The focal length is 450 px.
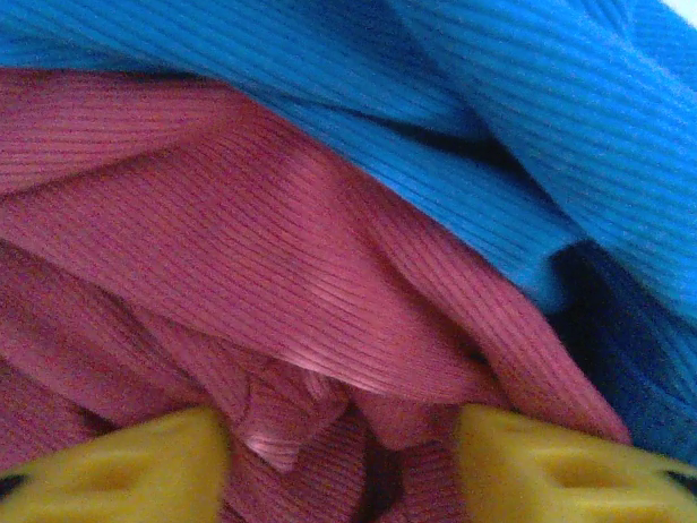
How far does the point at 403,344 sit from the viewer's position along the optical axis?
7.2cm

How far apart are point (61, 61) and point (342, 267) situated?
0.163ft

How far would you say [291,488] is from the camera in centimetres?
9.0

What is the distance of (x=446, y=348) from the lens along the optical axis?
0.08 m

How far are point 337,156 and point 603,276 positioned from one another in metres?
0.04

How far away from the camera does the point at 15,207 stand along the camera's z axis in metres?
0.07

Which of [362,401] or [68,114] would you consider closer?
[68,114]

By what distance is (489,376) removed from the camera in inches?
3.14

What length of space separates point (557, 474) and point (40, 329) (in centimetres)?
9.3

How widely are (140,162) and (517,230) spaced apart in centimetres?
5.9

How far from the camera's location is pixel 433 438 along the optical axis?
9.2 centimetres

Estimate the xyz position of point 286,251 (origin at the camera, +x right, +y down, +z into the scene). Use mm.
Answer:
(-9, -1, 67)

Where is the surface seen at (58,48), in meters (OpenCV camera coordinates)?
(-0.040, -0.030, 0.060)

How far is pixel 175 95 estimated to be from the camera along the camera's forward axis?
63 millimetres

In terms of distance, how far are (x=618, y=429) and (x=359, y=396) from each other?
0.04 meters

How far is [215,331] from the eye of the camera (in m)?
0.07

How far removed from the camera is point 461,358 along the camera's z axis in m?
0.08

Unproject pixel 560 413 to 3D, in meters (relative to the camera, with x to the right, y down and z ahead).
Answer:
(0.035, 0.025, 0.073)

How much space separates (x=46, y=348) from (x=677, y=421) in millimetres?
106

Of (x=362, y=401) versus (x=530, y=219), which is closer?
(x=530, y=219)
